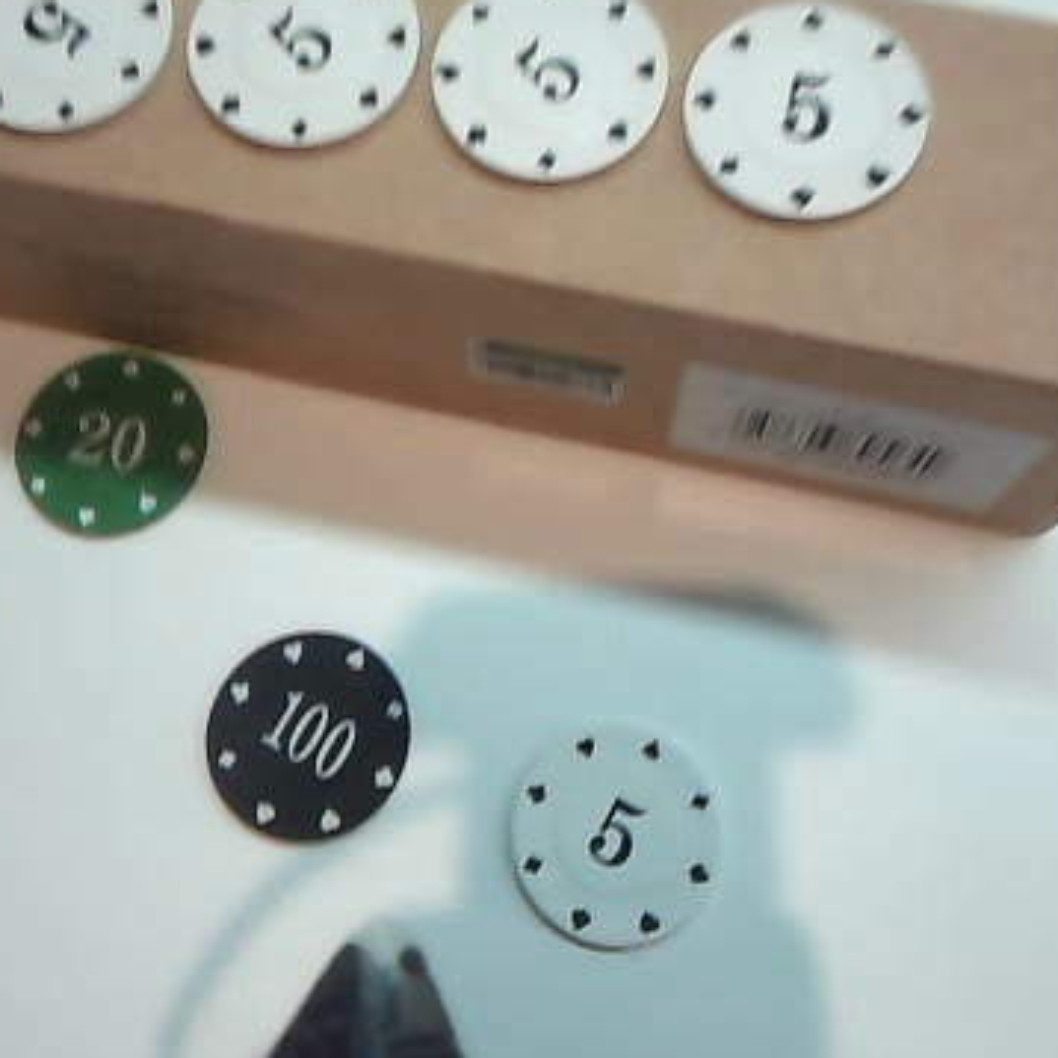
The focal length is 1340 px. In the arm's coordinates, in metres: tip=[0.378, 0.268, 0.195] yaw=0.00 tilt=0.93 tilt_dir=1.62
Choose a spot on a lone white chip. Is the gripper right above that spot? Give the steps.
Lone white chip: pixel (619, 834)
Going straight down, the gripper lands at: (515, 958)
Error right in the picture ≈ 0.019 m
Error up in the picture ≈ 0.021 m
Picture right, in the arm's axes = (cos(yaw), sin(yaw)) = (cos(0.00), sin(0.00)) = (1.000, 0.000)
Picture up, in the arm's axes = (-sin(yaw), cos(yaw)) = (0.000, 1.000)
Move = error right * picture right + error up * picture up = 0.019 * (1.000, 0.000) + 0.021 * (0.000, 1.000) = (0.019, 0.021) m
Target = tip + move = (0.378, 0.268) + (0.019, 0.021) = (0.397, 0.289) m
Length of the move = sqrt(0.019^2 + 0.021^2) = 0.028 m
Lined up (within 0.02 m)? 0.028 >= 0.02, so no
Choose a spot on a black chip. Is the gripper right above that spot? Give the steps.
Black chip: pixel (308, 731)
Going straight down, the gripper lands at: (515, 958)
Error right in the picture ≈ -0.039 m
Error up in the picture ≈ 0.039 m
Picture right, in the arm's axes = (cos(yaw), sin(yaw)) = (cos(0.00), sin(0.00)) = (1.000, 0.000)
Picture up, in the arm's axes = (-sin(yaw), cos(yaw)) = (0.000, 1.000)
Move = error right * picture right + error up * picture up = -0.039 * (1.000, 0.000) + 0.039 * (0.000, 1.000) = (-0.039, 0.039) m
Target = tip + move = (0.378, 0.268) + (-0.039, 0.039) = (0.339, 0.307) m
Length of the move = sqrt((-0.039)^2 + 0.039^2) = 0.055 m
Lined up (within 0.02 m)? 0.055 >= 0.02, so no
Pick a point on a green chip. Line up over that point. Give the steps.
Green chip: pixel (110, 441)
Going straight down, the gripper lands at: (515, 958)
Error right in the picture ≈ -0.084 m
Error up in the picture ≈ 0.095 m
Picture right, in the arm's axes = (cos(yaw), sin(yaw)) = (cos(0.00), sin(0.00)) = (1.000, 0.000)
Picture up, in the arm's axes = (-sin(yaw), cos(yaw)) = (0.000, 1.000)
Move = error right * picture right + error up * picture up = -0.084 * (1.000, 0.000) + 0.095 * (0.000, 1.000) = (-0.084, 0.095) m
Target = tip + move = (0.378, 0.268) + (-0.084, 0.095) = (0.294, 0.363) m
Length of the move = sqrt((-0.084)^2 + 0.095^2) = 0.127 m
Lined up before the move (within 0.02 m)? 0.127 >= 0.02, so no
